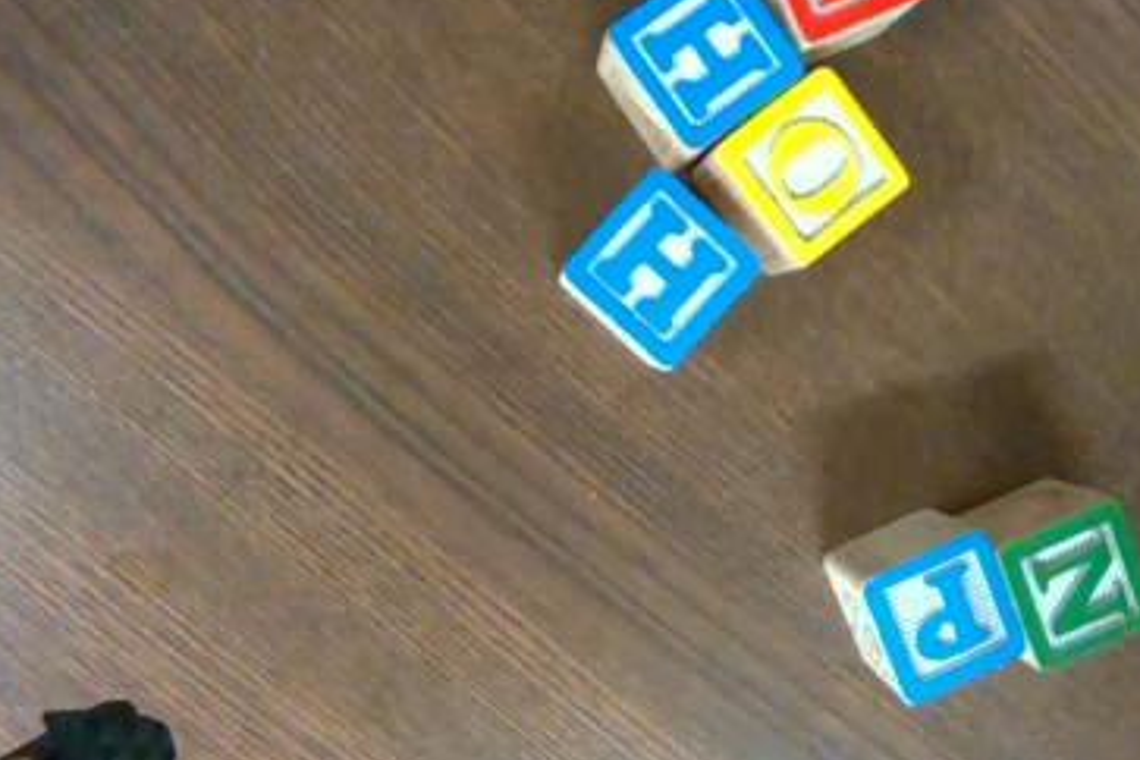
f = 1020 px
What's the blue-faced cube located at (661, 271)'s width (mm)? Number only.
30
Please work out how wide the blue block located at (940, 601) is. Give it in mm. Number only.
29
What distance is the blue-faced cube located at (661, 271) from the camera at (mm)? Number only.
205
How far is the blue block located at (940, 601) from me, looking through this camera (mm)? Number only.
216
